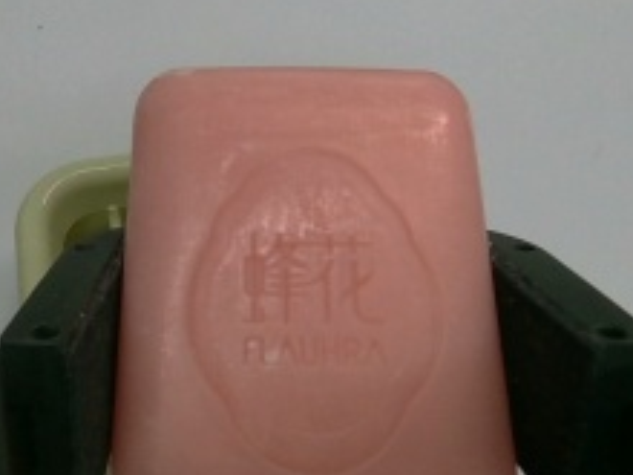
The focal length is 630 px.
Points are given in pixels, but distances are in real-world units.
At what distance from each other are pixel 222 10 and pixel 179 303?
19.4 cm

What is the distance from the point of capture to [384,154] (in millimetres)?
88

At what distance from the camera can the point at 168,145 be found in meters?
0.09

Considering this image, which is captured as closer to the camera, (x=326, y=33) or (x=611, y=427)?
(x=611, y=427)

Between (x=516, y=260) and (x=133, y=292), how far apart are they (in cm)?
5.4

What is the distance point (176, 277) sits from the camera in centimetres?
7.9

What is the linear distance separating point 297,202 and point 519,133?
0.17 meters

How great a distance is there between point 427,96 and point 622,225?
158 millimetres

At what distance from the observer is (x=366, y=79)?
9.2 centimetres

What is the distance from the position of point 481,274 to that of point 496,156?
152 mm

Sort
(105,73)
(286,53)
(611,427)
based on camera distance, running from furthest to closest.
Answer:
(286,53), (105,73), (611,427)

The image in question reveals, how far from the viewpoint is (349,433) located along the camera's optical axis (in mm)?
76

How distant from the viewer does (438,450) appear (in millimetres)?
78

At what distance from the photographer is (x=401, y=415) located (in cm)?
7.8

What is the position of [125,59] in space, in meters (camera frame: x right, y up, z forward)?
(-0.071, 0.066, 0.223)

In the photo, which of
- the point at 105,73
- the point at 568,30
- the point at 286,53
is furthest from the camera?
the point at 568,30

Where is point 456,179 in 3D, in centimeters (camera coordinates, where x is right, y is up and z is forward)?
(1.9, 0.8, 9.0)

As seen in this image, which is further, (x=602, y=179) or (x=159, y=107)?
(x=602, y=179)

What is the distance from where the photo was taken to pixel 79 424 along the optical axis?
0.07 metres

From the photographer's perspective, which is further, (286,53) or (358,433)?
(286,53)

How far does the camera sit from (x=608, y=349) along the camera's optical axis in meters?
0.07

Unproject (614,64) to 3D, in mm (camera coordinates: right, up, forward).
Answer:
(117, 69, 266)

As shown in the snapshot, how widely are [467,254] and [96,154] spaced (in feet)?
0.49
